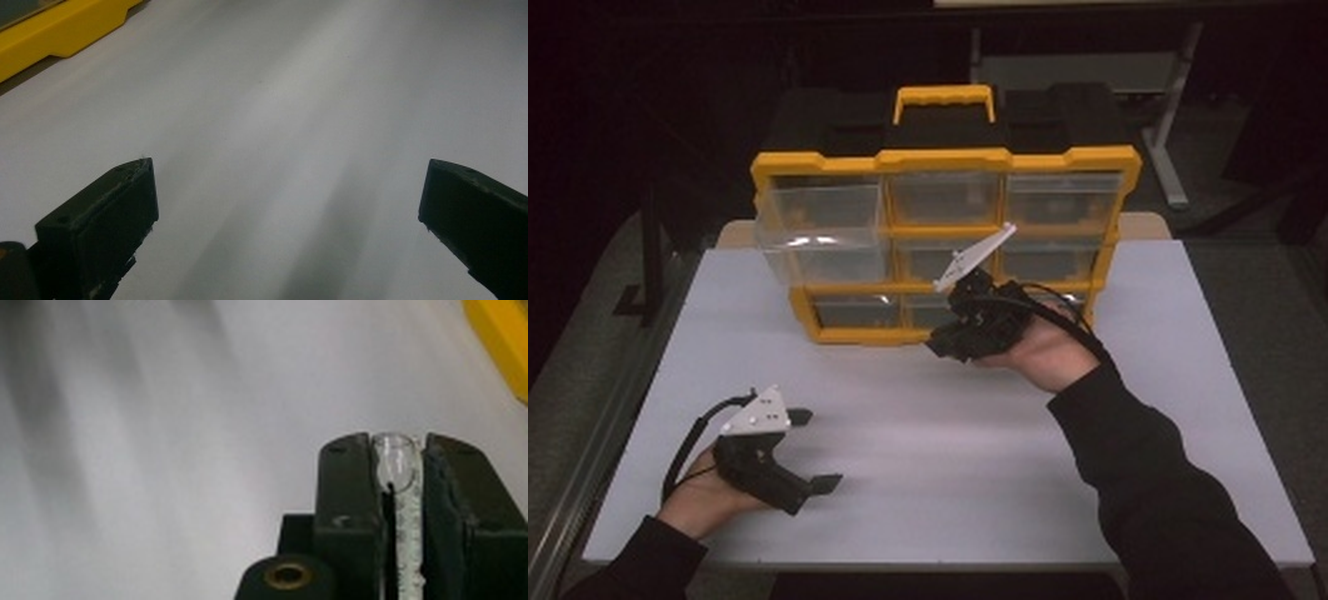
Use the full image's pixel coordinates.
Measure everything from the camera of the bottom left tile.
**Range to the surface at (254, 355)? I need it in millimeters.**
It's 286 millimeters away.

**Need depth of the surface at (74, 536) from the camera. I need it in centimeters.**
Estimated at 26.5 centimeters.

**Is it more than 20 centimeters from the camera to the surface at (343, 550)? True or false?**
False.

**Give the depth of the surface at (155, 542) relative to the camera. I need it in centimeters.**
Somewhere near 25.8 centimeters.

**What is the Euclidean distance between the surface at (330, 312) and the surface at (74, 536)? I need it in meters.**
roughly 0.157 meters

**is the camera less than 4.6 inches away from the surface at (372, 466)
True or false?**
True.

